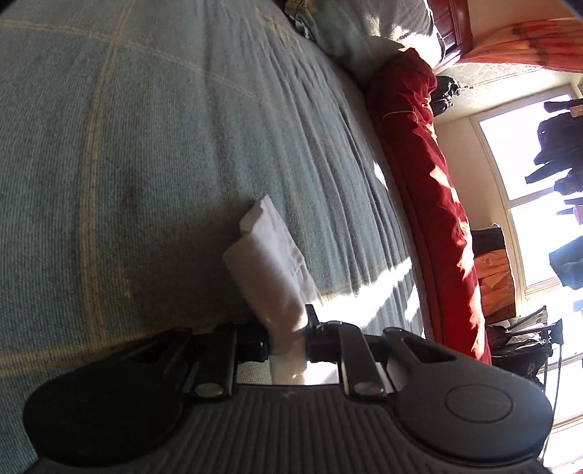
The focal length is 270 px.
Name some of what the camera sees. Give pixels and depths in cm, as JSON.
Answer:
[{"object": "white cotton T-shirt sleeve", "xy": [267, 263], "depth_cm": 10.5}, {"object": "grey-green woven bedspread", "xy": [145, 145], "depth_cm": 10.7}]

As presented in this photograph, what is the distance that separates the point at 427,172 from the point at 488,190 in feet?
5.645

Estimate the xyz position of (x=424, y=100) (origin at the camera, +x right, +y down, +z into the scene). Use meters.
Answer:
(0.417, -0.446, 0.674)

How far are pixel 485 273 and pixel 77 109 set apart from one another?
1787mm

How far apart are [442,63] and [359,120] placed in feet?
2.632

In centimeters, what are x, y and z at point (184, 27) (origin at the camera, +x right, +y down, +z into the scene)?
(-8.0, -16.6, 14.5)

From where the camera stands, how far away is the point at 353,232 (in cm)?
28.7

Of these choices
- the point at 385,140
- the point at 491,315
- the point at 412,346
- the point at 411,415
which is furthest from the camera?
the point at 491,315

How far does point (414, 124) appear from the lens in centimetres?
58.7

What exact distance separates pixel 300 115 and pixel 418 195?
1.399 ft

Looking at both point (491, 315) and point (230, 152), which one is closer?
point (230, 152)

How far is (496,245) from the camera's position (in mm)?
1298

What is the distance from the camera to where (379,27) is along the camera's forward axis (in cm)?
46.7

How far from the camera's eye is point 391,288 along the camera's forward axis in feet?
1.161

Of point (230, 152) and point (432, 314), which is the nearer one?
point (230, 152)

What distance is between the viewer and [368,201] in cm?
37.1

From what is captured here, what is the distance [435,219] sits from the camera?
565 millimetres

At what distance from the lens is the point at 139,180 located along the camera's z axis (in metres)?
0.102
